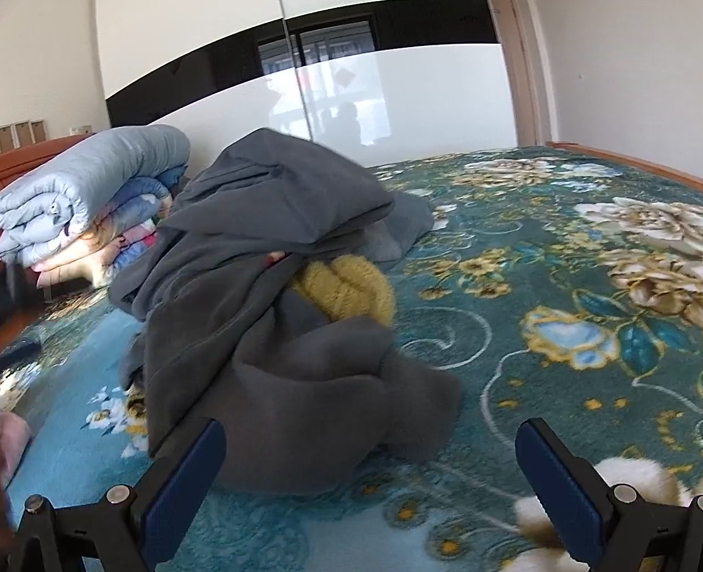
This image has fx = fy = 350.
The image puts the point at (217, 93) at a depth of 141.2 centimeters.
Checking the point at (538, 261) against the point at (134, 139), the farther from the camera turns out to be the point at (134, 139).
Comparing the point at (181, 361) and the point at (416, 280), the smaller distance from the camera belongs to the point at (181, 361).
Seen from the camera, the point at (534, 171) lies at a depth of 77.9 centimeters.
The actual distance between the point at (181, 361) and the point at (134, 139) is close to 100.3 centimeters.
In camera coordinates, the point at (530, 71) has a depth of 250.5 centimeters.
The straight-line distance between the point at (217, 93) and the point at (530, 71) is 281.0 centimeters.
